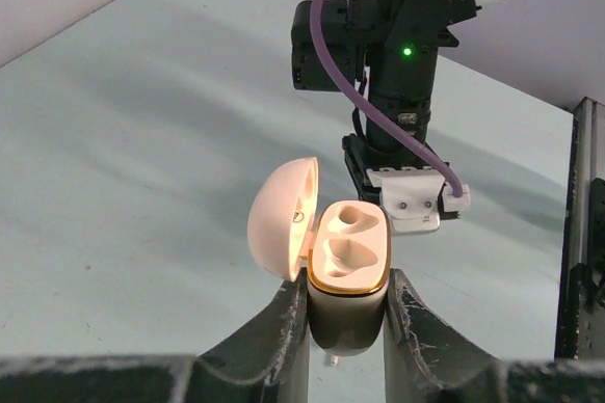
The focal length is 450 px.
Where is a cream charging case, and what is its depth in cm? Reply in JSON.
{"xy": [340, 242], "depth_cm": 12.8}
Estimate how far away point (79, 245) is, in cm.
41.8
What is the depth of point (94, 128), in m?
0.501
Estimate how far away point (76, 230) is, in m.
0.426
